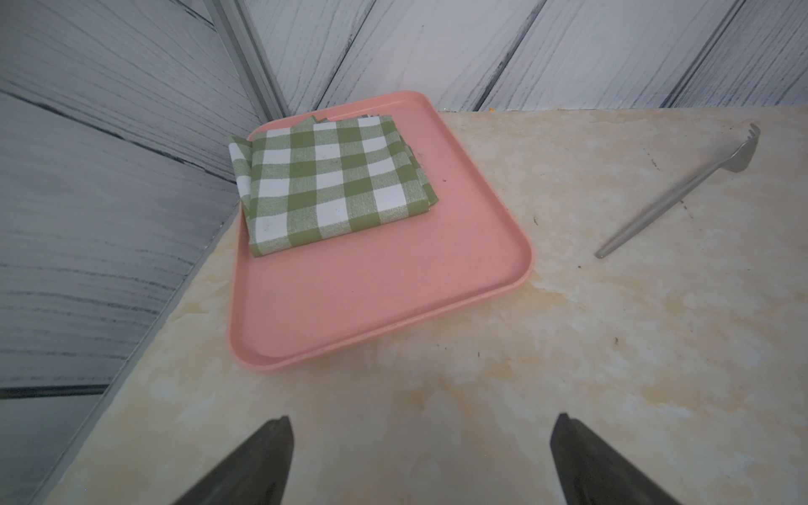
> If the end effector travels 140 mm straight along where it's pointed, does it stop short of the grey fork at (677, 192)?
Yes.
> To center the grey fork at (677, 192) on the gripper's axis, what sideways and vertical motion is required in mm? Reply in plain English.
Adjust 227 mm right and 30 mm up.
> Determine how far the end effector tips are from the pink tray at (372, 297). (in mm) Reply in plain English.
Looks like 113 mm.
